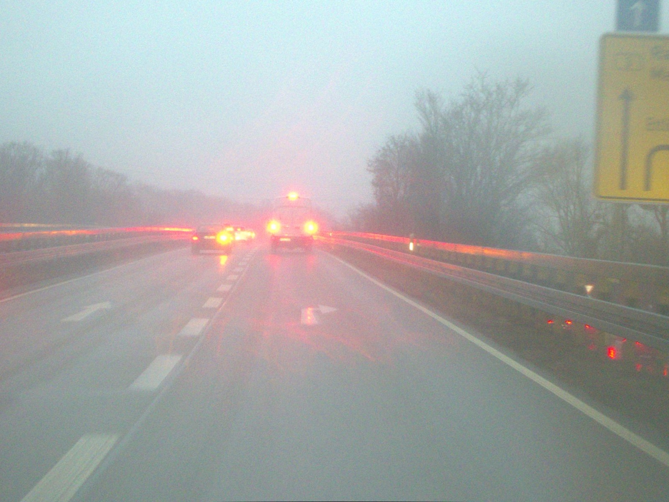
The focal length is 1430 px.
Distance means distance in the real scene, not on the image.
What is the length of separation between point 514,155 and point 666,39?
251 cm

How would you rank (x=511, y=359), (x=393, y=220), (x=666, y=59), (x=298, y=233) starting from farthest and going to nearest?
(x=298, y=233) → (x=393, y=220) → (x=666, y=59) → (x=511, y=359)

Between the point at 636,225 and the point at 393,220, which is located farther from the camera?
the point at 393,220

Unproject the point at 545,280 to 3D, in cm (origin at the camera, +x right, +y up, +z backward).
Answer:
(283, -39, -1928)

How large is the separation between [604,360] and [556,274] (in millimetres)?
3542

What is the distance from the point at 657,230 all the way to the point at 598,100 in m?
1.89

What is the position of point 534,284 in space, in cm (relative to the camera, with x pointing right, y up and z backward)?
(272, -44, -1942)

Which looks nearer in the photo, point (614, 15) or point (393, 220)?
point (614, 15)

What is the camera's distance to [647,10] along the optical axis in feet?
62.4

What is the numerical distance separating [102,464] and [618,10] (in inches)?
487

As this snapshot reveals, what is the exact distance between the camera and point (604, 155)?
1907 cm

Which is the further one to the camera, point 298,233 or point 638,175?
point 298,233

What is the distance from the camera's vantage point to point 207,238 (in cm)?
6299

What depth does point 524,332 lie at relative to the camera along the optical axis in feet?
63.3

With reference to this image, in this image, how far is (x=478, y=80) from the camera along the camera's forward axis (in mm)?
19315

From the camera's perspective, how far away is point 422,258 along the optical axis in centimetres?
3782

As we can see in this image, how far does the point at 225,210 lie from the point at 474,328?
4325 cm

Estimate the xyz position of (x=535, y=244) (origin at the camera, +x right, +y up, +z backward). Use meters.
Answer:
(2.71, 0.09, -19.31)

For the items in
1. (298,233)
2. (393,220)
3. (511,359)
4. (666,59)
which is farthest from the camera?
(298,233)

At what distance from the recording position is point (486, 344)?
19.0m

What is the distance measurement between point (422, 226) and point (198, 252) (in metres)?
26.6

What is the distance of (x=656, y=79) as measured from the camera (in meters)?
19.0

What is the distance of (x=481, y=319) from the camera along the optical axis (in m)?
21.9
